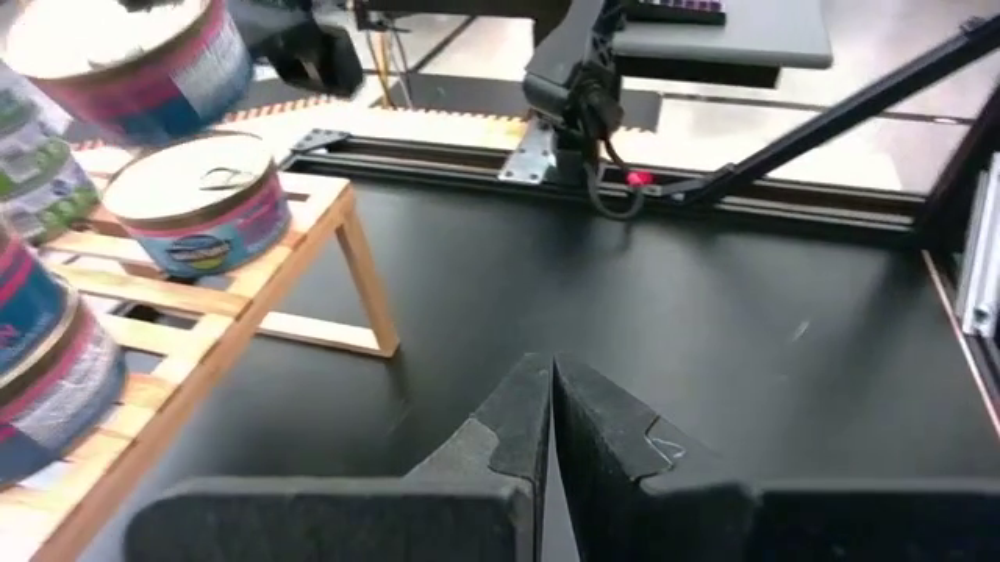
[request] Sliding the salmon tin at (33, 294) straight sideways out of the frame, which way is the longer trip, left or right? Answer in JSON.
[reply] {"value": "right"}
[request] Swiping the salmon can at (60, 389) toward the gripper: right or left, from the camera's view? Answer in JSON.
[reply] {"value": "right"}
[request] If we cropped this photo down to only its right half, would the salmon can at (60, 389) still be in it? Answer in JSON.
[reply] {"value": "no"}
